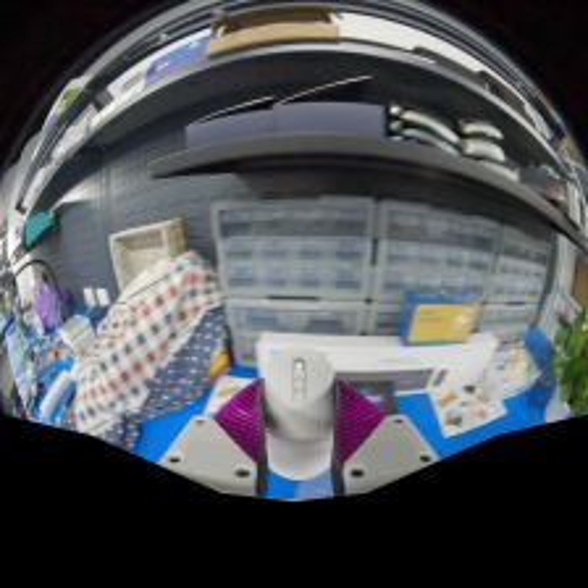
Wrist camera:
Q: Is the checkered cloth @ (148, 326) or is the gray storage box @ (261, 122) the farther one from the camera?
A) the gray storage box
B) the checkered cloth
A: B
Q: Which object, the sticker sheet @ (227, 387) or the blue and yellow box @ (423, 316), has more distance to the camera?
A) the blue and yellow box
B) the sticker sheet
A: B
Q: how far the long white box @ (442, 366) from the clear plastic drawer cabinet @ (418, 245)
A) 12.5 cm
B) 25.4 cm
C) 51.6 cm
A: B
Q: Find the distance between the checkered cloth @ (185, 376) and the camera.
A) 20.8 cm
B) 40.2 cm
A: B
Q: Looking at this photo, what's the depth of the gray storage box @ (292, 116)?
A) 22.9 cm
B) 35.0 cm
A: A
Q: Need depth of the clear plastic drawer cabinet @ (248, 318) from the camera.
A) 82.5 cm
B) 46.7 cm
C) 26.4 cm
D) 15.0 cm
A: B
